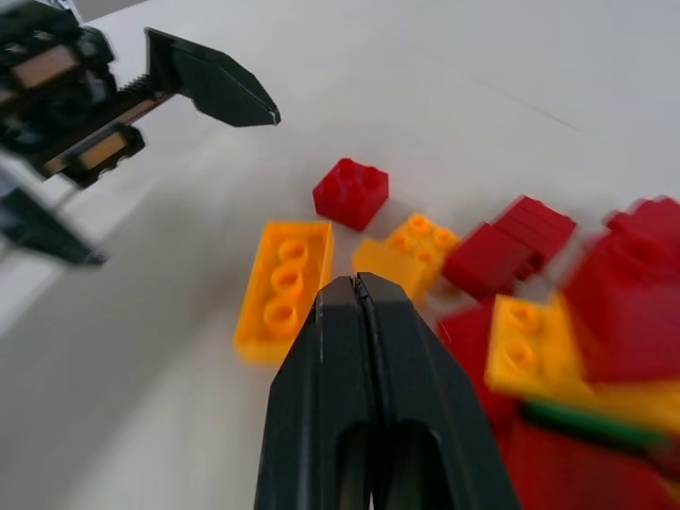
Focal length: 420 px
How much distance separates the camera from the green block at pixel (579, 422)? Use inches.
4.7in, roughly.
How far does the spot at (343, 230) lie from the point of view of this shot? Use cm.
I'd say 21.6cm.
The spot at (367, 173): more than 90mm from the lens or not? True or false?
true
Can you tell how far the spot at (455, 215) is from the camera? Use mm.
I'd say 218mm.
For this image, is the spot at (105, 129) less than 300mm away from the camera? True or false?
true
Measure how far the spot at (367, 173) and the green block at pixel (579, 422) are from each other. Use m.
Approximately 0.138m.
